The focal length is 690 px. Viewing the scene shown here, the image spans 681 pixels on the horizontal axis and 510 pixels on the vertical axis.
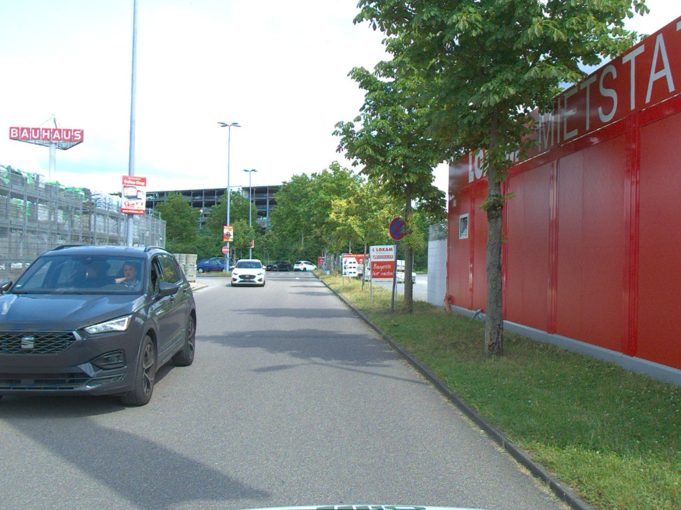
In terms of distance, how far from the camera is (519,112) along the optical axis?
9.77m

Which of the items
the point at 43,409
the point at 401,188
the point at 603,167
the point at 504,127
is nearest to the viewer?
the point at 43,409

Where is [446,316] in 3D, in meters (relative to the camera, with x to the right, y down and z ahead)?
(2.35, 1.31, 15.29)

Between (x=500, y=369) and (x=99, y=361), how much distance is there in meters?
4.67

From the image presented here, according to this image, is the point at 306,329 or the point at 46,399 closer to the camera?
the point at 46,399

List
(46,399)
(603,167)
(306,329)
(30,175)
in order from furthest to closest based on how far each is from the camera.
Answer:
(30,175) > (306,329) > (603,167) > (46,399)

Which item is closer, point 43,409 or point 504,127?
point 43,409

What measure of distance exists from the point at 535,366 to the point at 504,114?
3.61 metres

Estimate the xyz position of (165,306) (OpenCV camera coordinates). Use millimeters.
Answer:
(-2065, 580, 8088)

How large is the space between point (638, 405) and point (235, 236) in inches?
2392

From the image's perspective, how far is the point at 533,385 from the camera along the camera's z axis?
24.9ft

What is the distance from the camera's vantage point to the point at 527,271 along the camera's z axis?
38.3ft

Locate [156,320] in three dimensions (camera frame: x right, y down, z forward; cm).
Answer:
(-199, 68, 743)

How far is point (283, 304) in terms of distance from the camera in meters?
23.5

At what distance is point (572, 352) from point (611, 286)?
1.10 m

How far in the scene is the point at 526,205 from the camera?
38.7ft

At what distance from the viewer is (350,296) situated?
983 inches

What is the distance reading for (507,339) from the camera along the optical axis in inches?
434

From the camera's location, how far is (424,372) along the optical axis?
30.9 feet

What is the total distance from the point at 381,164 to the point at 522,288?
19.0 feet

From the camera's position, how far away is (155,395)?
24.5 feet

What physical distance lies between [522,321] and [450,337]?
128 cm

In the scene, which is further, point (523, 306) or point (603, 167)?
point (523, 306)
